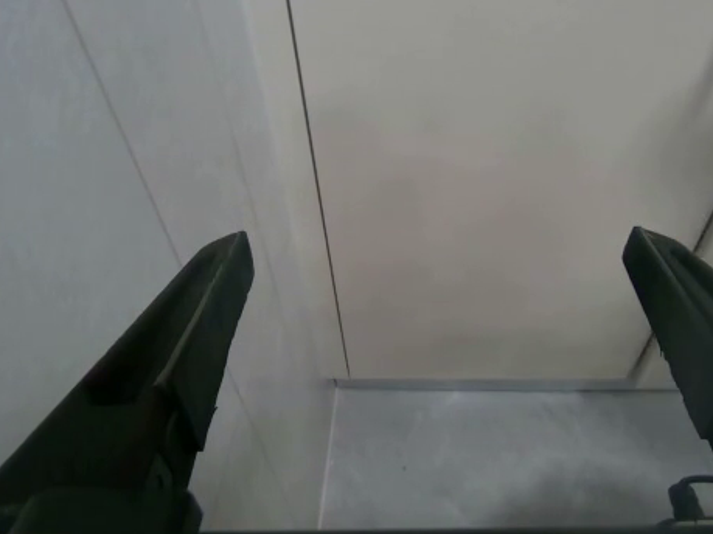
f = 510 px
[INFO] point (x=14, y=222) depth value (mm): 175
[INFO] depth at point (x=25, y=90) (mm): 178
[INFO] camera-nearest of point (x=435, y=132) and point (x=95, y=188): point (x=95, y=188)
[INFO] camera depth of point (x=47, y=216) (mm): 189
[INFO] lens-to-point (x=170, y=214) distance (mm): 277
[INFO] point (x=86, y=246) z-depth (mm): 211
